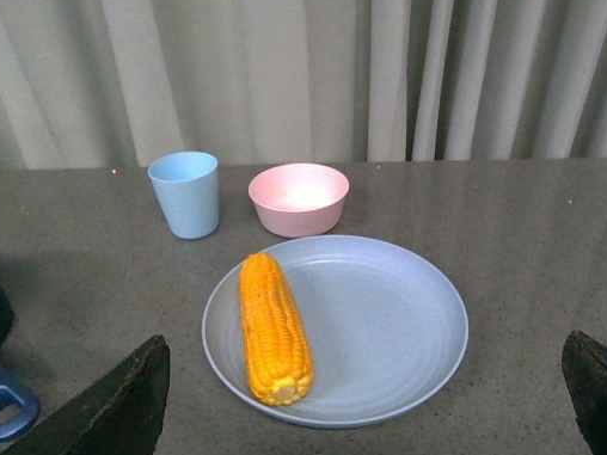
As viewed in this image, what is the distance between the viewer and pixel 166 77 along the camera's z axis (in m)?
0.643

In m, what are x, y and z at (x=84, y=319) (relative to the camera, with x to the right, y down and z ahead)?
(-0.201, 0.085, 0.442)

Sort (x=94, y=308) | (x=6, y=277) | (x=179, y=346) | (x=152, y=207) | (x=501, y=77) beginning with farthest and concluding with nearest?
(x=501, y=77) > (x=152, y=207) > (x=6, y=277) > (x=94, y=308) > (x=179, y=346)

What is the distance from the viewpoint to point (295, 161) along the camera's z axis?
71.4 cm

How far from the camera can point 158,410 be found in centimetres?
9.3

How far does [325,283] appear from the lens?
464 mm

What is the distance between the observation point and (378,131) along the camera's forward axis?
0.690m

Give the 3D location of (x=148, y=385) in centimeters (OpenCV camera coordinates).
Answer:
(-2.9, 2.9, 8.8)

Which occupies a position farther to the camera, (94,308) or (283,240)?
(283,240)

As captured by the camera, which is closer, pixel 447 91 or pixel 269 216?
pixel 269 216

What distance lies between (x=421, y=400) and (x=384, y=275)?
0.158 metres

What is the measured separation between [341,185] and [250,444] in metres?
0.324

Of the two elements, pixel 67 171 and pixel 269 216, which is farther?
pixel 67 171

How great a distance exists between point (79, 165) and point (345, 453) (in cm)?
60.3

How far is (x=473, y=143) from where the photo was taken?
71.4 cm

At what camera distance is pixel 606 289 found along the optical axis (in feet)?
1.475

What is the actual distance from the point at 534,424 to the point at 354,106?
1.630ft

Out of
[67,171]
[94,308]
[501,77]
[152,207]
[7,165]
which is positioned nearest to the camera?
[94,308]

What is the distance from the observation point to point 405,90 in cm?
65.0

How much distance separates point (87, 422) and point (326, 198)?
526mm

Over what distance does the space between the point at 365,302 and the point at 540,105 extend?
1.543ft

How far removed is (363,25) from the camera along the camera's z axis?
63.7cm

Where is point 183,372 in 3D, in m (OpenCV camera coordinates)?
(-0.096, 0.116, 0.383)
